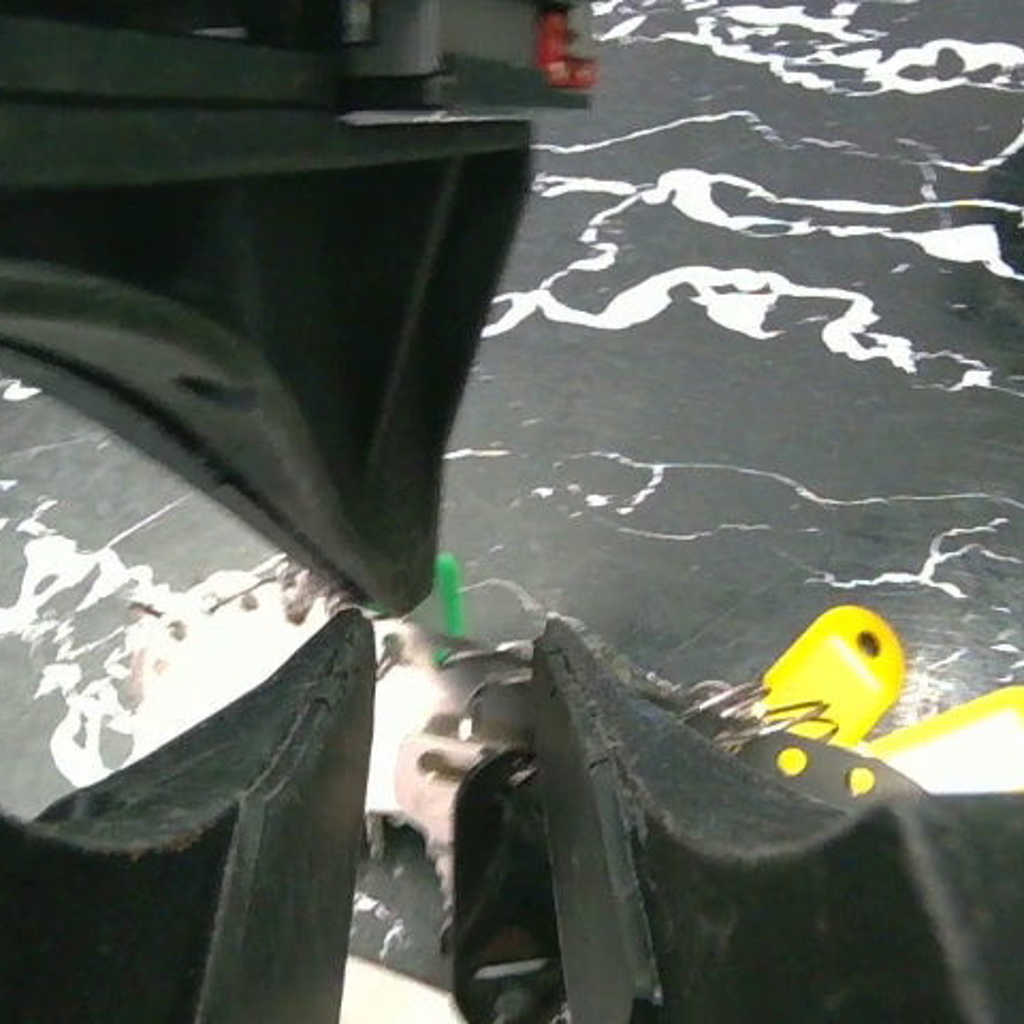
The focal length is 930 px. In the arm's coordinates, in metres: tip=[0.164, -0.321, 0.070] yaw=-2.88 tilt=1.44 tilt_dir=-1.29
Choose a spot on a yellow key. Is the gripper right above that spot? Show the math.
Yellow key: at (1012, 745)
Where the gripper would land: (450, 630)
Offset right in the picture: about 0.100 m
Offset up in the picture: about -0.008 m
Picture right, in the arm's axes = (cos(yaw), sin(yaw)) = (cos(-2.88), sin(-2.88)) = (-0.966, -0.259)
Picture up, in the arm's axes = (-sin(yaw), cos(yaw)) = (0.259, -0.966)
Move = offset right * picture right + offset up * picture up = 0.100 * (-0.966, -0.259) + (-0.008) * (0.259, -0.966) = (-0.099, -0.018) m
Target = tip + move = (0.164, -0.321) + (-0.099, -0.018) = (0.065, -0.339) m
Distance to move = sqrt((-0.099)^2 + (-0.018)^2) = 0.101 m
Lined up (within 0.02 m)? 0.101 >= 0.02, so no
